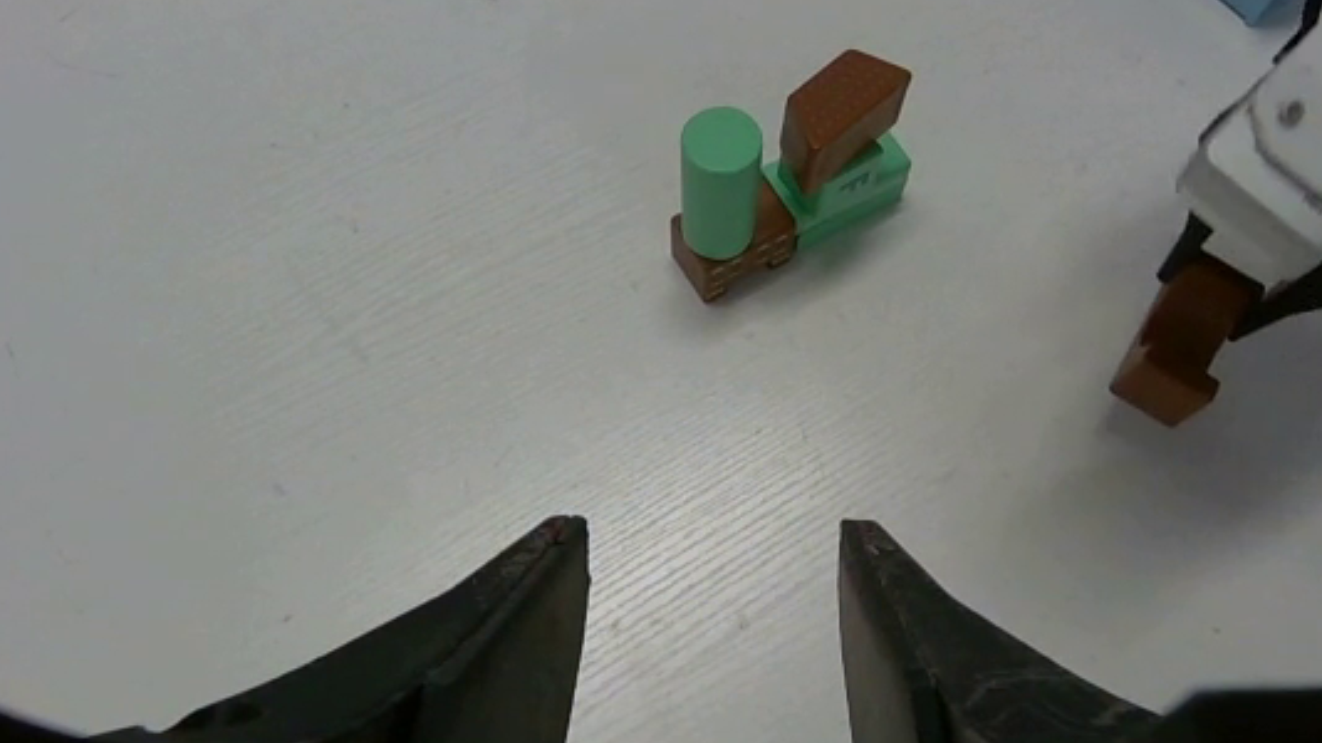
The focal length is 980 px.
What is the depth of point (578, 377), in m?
0.406
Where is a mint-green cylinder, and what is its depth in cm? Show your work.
Position in the image: (719, 174)
Edge pixels: (682, 183), (758, 183)
Apparent size = 758 - 682 = 76 px
Physical size: about 2.8 cm
Depth = focal length * physical size / apparent size = 980 * 2.8 / 76 = 36.1 cm
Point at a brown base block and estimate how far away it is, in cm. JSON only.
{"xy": [738, 268], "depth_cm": 40.8}
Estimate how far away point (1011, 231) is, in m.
0.441
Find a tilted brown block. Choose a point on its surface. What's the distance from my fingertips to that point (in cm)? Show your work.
Where the fingertips would meet: at (708, 540), depth: about 14.9 cm
Tilted brown block: at (850, 105), depth: about 35.1 cm
Forward = object depth - fingertip depth = 35.1 - 14.9 = 20.2 cm
Right of the fingertips: about 4.4 cm
Down from the fingertips: about -13.4 cm
Distance = sqrt(forward^2 + right^2 + down^2) = sqrt(20.2^2 + 4.4^2 + (-13.4)^2) = 24.6 cm
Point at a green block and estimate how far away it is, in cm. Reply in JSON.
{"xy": [860, 196], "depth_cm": 40.9}
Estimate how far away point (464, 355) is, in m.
0.407
